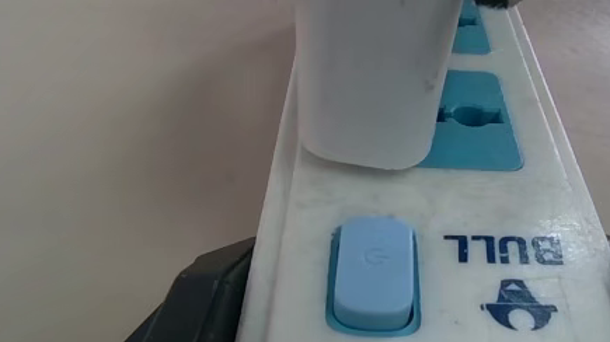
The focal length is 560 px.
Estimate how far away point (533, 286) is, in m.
0.081
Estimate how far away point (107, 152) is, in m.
0.134
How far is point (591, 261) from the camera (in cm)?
8.5
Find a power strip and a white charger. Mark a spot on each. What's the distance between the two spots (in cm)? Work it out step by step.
Power strip: pixel (432, 299), depth ≈ 7.9 cm
White charger: pixel (377, 17), depth ≈ 7.3 cm
Difference across the image ≈ 3.9 cm
Depth difference = 7.9 - 7.3 = 0.6 cm
Straight-line distance = √(difference across the image² + depth difference²) = √(3.9² + 0.6²) = 3.9 cm
